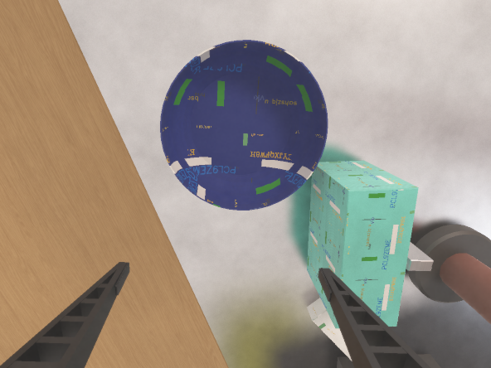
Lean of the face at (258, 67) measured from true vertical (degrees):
48 degrees
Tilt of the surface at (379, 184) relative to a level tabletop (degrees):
90 degrees
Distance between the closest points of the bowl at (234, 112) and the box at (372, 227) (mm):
12 millimeters
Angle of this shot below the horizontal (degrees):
73 degrees
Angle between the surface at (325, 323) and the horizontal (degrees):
0 degrees
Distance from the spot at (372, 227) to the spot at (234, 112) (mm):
161 millimeters
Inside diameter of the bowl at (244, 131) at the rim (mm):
140 millimeters
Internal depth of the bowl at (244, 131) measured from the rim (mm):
44 millimeters
